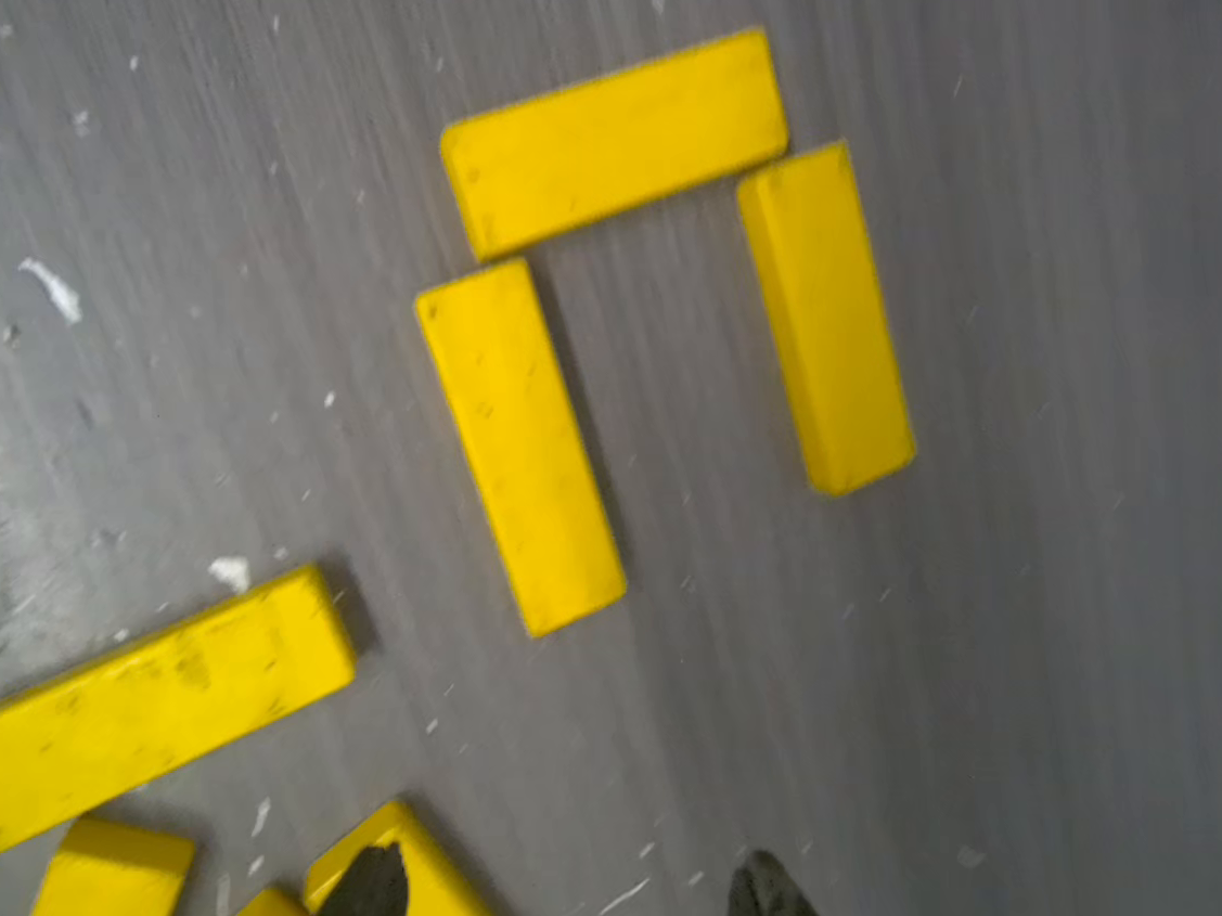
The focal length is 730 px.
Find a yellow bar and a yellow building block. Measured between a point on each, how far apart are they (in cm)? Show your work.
Yellow bar: pixel (479, 315), depth ≈ 18.0 cm
Yellow building block: pixel (609, 144), depth ≈ 18.4 cm
Offset in the image plane ≈ 5.2 cm
Depth offset = 18.4 - 18.0 = 0.4 cm
Total distance = √(offset in the image plane² + depth offset²) = √(5.2² + 0.4²) = 5.2 cm
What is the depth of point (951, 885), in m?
0.262
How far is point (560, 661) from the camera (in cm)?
21.2
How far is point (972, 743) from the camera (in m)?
0.256
